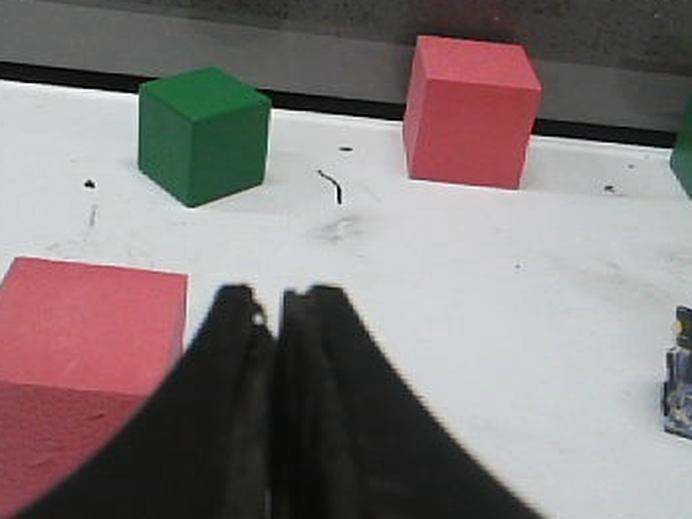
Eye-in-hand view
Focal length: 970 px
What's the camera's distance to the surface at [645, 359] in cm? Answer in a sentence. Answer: The surface at [645, 359] is at a depth of 42.4 centimeters.
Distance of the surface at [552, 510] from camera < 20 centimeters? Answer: No.
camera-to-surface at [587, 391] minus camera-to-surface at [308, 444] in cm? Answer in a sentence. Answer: With the surface at [308, 444] set to zero depth, the surface at [587, 391] sits at 30.3 centimeters.
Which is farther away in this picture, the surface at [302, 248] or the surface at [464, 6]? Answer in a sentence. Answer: Ranking the surface at [302, 248] and the surface at [464, 6] by depth, the farther comes out as the surface at [464, 6].
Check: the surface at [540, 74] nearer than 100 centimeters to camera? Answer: Yes.
